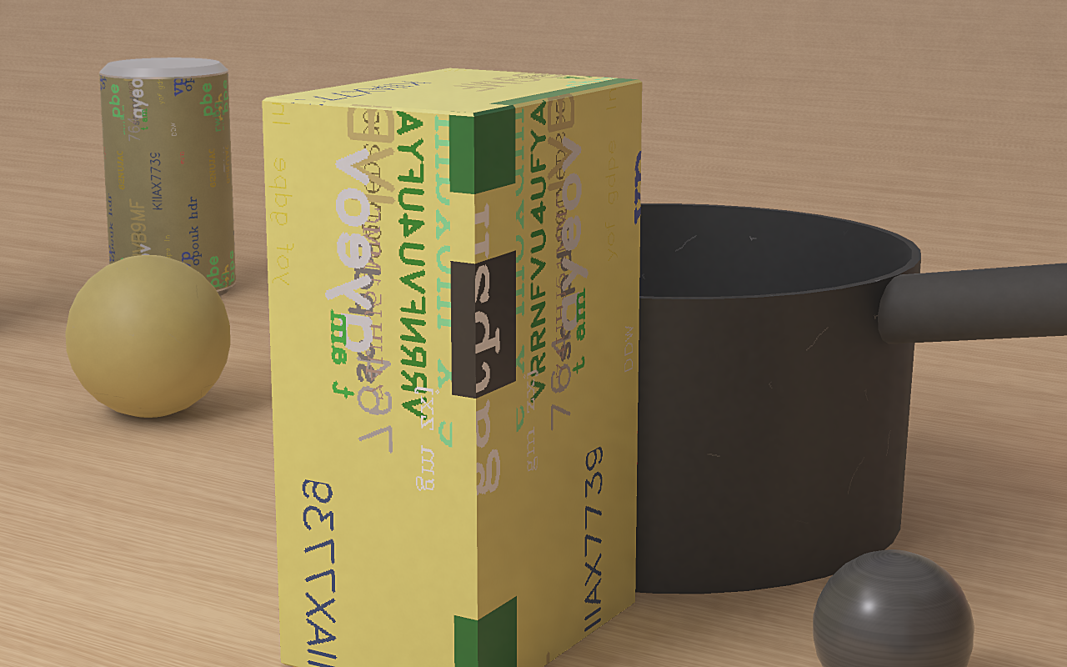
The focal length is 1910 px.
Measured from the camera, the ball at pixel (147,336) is 75.6 cm away.
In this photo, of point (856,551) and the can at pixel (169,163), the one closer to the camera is point (856,551).
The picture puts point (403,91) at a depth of 52.2 cm.
